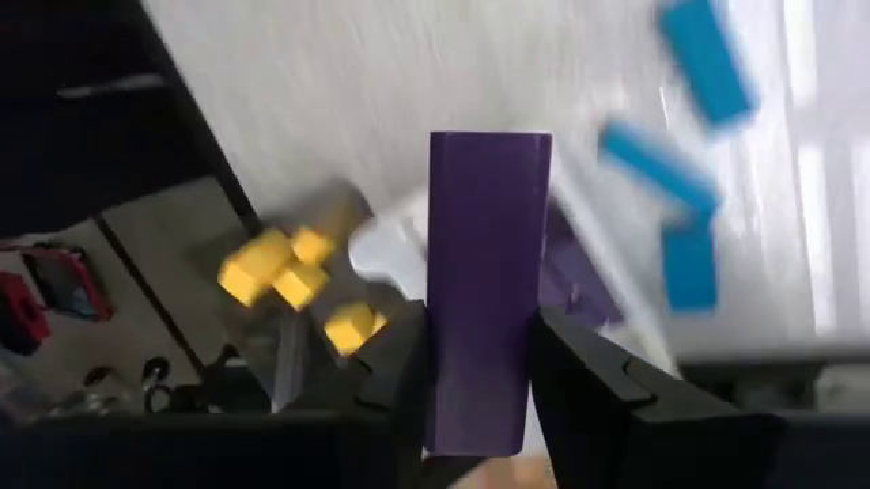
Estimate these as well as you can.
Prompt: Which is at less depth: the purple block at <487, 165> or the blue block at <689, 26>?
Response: the purple block

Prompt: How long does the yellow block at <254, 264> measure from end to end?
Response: about 6.5 cm

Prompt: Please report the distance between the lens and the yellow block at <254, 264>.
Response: about 36.3 cm

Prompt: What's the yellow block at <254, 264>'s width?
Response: about 3.8 cm

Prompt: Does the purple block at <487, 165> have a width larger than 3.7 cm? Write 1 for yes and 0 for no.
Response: 0

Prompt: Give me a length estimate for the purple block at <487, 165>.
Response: about 7.0 cm

